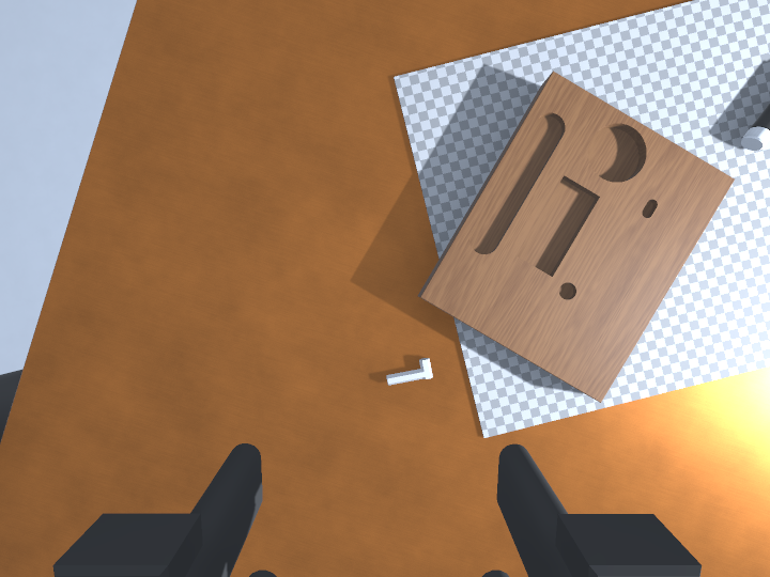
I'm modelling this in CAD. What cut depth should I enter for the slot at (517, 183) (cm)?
0.6
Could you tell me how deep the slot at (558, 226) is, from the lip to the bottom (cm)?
0.7
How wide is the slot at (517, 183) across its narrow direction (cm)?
2.4
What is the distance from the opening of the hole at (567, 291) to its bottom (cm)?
0.5
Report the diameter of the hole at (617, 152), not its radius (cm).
4.7
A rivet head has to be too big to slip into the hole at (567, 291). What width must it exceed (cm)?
1.4
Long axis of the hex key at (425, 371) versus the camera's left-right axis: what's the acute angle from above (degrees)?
11
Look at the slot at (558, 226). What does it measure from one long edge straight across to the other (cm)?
3.4
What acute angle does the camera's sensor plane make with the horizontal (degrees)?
1
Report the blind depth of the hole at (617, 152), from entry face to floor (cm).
1.0
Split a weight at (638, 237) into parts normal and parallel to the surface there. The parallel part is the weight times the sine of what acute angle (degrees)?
0
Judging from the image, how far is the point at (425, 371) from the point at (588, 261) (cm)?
16.1
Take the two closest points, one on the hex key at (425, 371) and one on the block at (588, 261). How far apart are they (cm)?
4.1
